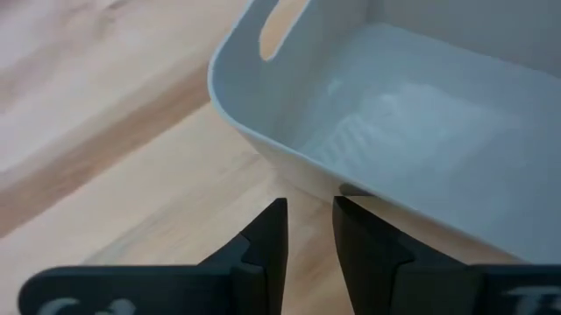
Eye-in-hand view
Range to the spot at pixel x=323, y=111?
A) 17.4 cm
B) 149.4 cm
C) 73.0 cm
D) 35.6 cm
A
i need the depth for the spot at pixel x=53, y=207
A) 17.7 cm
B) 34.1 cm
A
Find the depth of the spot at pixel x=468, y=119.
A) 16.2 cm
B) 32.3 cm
A
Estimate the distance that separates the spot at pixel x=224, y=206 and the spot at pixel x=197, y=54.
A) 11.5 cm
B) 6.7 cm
A
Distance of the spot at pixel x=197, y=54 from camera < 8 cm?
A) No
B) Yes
A
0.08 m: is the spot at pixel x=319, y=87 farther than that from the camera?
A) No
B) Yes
B
